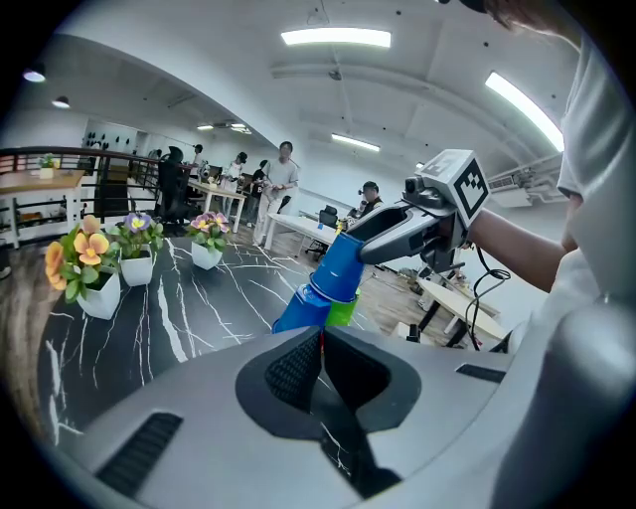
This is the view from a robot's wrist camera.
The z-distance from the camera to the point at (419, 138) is 246.5 cm.
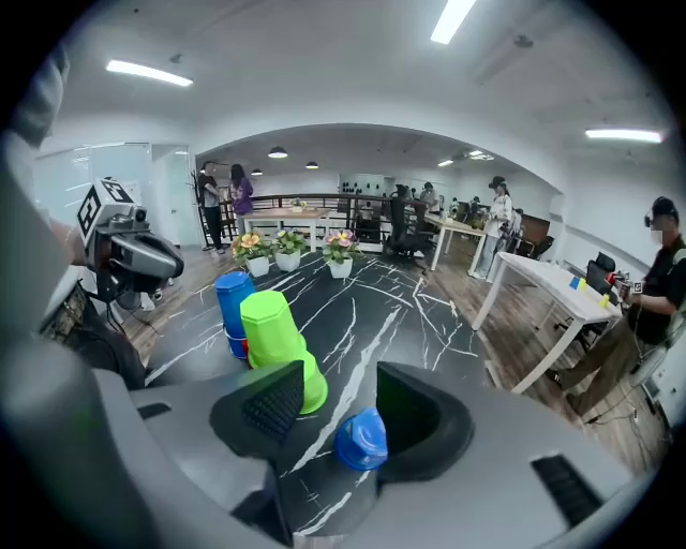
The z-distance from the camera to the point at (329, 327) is 33.6 cm.
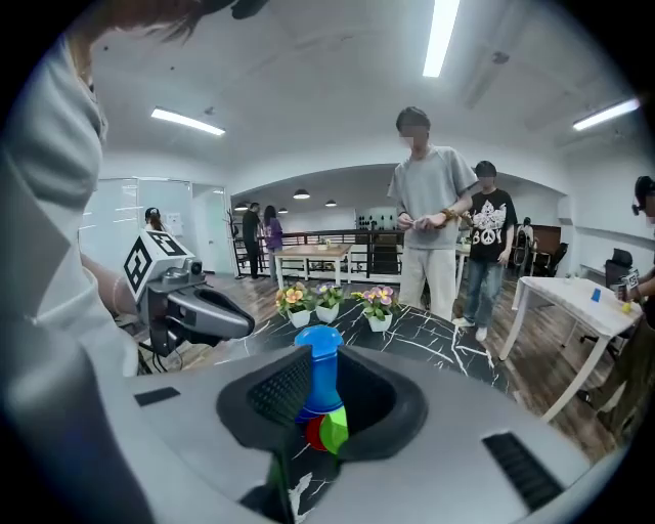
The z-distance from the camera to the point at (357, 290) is 250.7 cm.
